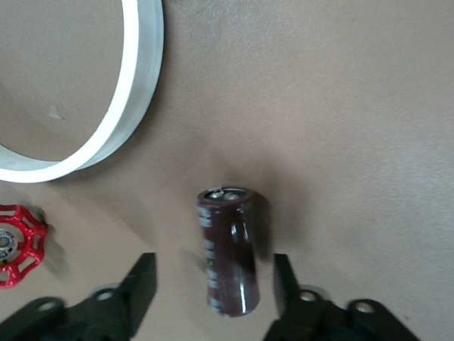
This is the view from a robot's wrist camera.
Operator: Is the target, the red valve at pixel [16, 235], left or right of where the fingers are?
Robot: left
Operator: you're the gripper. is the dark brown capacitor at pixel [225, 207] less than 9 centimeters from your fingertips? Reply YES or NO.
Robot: YES
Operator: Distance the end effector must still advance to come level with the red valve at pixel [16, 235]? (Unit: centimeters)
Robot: ~1.7 centimeters
